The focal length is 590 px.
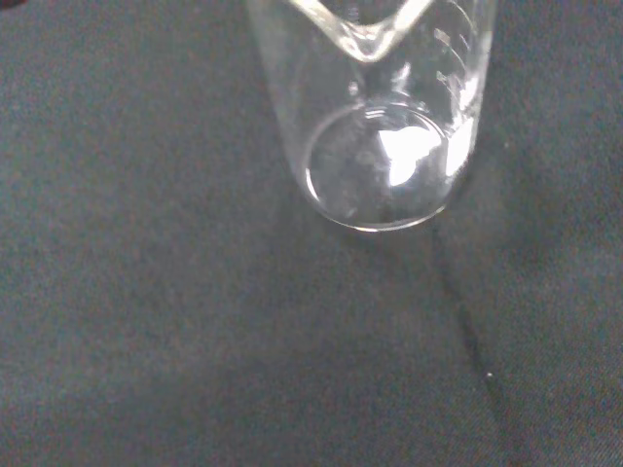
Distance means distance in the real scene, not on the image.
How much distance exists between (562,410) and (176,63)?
208 millimetres

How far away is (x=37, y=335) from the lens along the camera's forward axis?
0.209 m

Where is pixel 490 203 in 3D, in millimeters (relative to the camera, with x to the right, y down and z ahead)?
(62, -11, 209)

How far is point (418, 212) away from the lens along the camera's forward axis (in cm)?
21.2

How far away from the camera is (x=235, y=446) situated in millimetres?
179

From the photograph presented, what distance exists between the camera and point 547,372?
177 mm

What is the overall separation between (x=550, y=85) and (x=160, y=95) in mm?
161

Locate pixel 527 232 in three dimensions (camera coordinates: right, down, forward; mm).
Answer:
(72, -1, 201)

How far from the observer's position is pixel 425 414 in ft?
0.578

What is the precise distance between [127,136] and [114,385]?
10.5 cm

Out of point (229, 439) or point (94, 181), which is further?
point (94, 181)

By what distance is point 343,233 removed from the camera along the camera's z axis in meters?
0.212

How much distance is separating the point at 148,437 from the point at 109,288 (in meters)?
0.056

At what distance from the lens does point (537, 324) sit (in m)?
0.185

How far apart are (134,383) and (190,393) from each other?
0.063 ft

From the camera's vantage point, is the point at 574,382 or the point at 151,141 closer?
the point at 574,382

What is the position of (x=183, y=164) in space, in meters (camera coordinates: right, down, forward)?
(-0.052, -0.028, 0.239)

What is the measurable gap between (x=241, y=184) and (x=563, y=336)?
127mm

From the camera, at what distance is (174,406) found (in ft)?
0.615

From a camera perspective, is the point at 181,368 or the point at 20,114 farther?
the point at 20,114

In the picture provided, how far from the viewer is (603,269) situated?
0.191 metres
